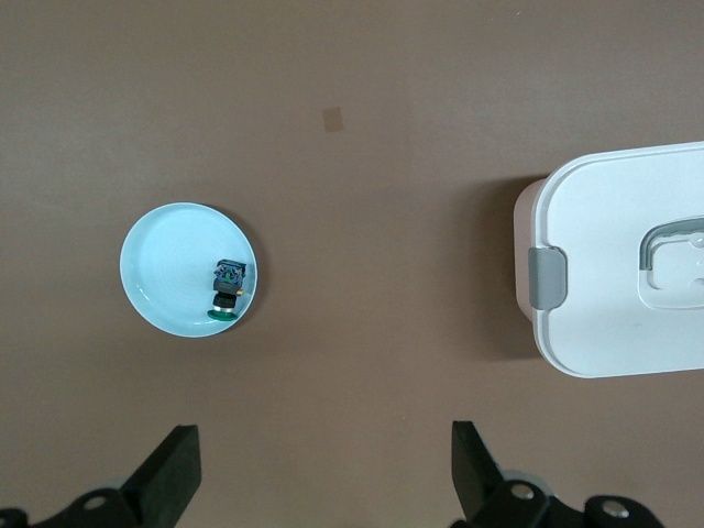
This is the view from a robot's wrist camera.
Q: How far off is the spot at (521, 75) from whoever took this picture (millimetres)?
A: 537
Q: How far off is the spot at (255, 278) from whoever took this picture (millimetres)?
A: 562
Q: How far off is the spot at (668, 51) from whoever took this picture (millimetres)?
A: 531
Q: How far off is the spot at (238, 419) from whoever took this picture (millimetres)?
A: 631
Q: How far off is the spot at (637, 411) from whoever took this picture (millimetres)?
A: 627
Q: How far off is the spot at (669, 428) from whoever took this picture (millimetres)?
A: 632
